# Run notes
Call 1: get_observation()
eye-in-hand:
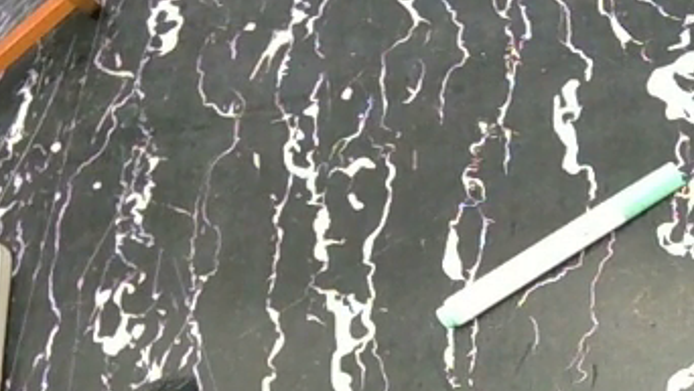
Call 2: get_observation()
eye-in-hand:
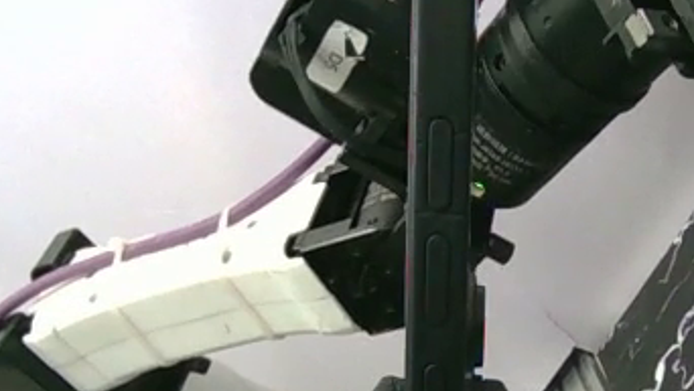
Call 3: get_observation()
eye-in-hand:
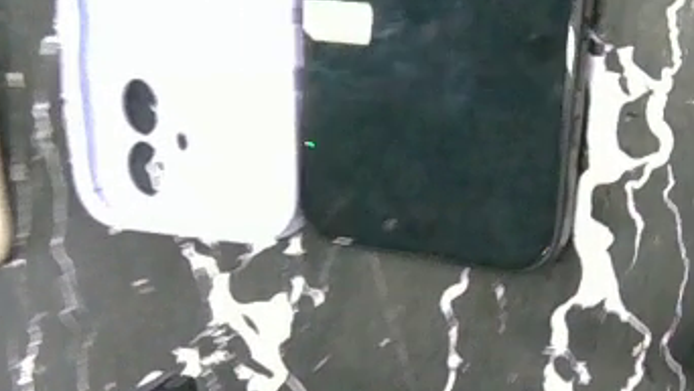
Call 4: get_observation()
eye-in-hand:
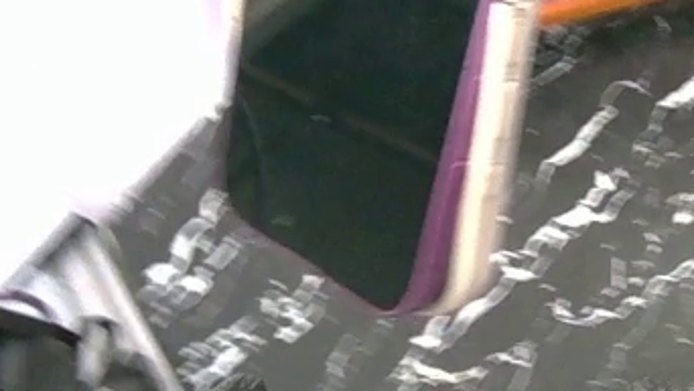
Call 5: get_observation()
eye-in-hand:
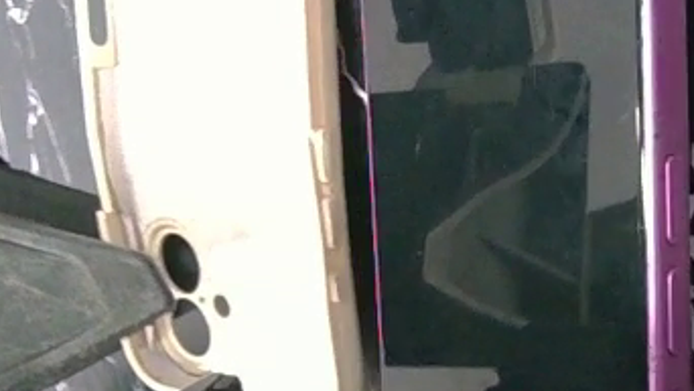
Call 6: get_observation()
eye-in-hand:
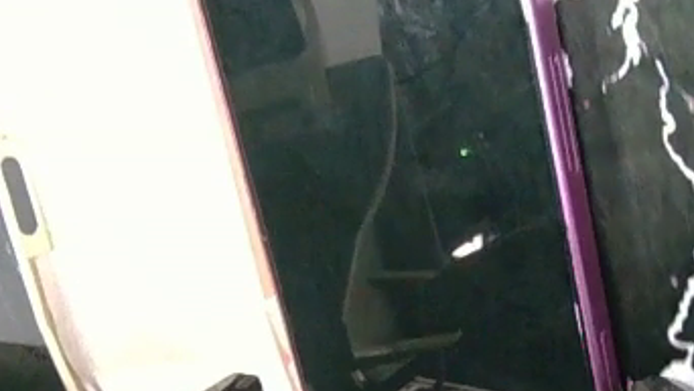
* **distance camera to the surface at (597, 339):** 0.139 m.
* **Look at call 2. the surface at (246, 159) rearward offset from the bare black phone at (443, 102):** 0.670 m.
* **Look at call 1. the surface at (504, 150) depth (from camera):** 0.422 m.
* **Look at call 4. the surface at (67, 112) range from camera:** 0.767 m.
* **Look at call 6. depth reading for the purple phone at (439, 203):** 0.152 m.
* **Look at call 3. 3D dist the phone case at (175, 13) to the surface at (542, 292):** 0.126 m.
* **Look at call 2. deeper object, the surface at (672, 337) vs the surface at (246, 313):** The surface at (672, 337).
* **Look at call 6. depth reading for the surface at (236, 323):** 0.199 m.
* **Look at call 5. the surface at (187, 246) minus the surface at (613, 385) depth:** 0.118 m.
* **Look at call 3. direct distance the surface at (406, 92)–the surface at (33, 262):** 0.155 m.
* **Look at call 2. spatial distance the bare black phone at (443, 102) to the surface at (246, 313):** 0.316 m.
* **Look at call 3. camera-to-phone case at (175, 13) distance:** 0.254 m.
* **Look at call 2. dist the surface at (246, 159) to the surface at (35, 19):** 0.192 m.
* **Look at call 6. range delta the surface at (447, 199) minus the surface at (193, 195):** -0.046 m.
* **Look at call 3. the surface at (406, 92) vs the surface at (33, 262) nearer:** The surface at (406, 92).
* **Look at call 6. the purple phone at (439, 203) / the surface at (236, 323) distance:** 0.067 m.
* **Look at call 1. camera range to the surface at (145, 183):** 0.512 m.
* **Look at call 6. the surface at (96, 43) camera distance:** 0.205 m.
